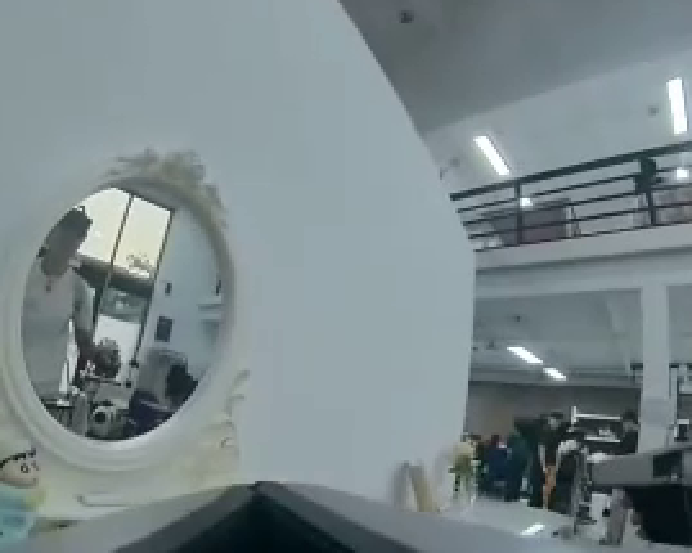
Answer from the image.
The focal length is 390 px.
Estimate the distance from the camera to the point at (x=127, y=227). Roughly is fine.
=> 74 cm
Estimate the distance from the camera to the point at (x=348, y=320). Roughly is fine.
=> 122 cm
Estimate the distance from the camera to the point at (x=371, y=75). Roughly is fine.
=> 157 cm
Estimate the distance from the camera to the point at (x=245, y=255). Roughly is fine.
=> 92 cm
Estimate the distance from the camera to the point at (x=106, y=65). Roughly is fine.
=> 68 cm
Estimate the distance from the camera to the point at (x=500, y=302). Roughly is fine.
=> 403 cm
